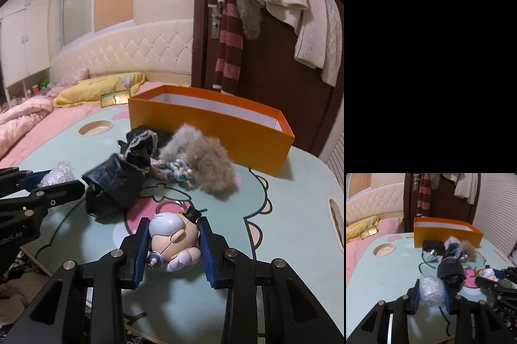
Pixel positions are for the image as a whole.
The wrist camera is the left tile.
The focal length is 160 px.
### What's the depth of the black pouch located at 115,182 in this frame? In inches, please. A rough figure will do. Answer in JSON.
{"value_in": 5}

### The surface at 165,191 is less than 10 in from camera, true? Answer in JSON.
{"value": true}

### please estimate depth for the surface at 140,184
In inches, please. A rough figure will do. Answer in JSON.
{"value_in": 6}

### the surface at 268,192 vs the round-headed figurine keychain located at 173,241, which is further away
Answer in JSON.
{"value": "surface at 268,192"}

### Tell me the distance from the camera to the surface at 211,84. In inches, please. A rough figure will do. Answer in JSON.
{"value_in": 31}

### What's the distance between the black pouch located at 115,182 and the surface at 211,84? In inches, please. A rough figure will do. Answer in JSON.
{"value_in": 33}

